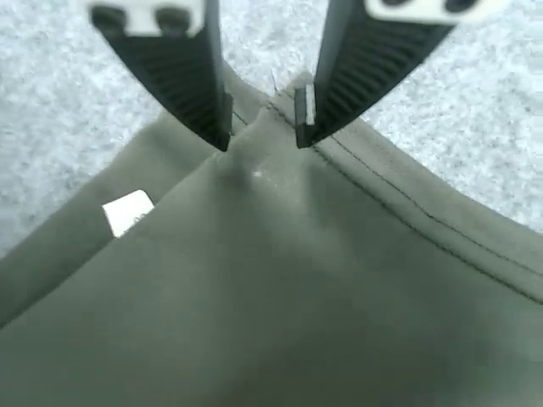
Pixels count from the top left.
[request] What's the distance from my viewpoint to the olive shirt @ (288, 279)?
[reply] Close to 12.5 centimeters.
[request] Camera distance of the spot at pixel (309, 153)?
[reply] I'd estimate 13.7 centimeters.
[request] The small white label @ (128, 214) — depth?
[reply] It's 12.7 centimeters away.
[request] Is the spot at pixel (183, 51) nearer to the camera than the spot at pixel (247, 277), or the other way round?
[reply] The spot at pixel (183, 51) is in front.
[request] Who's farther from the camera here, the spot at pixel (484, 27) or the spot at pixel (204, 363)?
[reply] Farther: the spot at pixel (484, 27)
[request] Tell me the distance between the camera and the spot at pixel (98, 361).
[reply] Around 11.3 centimeters.
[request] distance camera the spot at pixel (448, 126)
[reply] I'd estimate 14.6 centimeters.
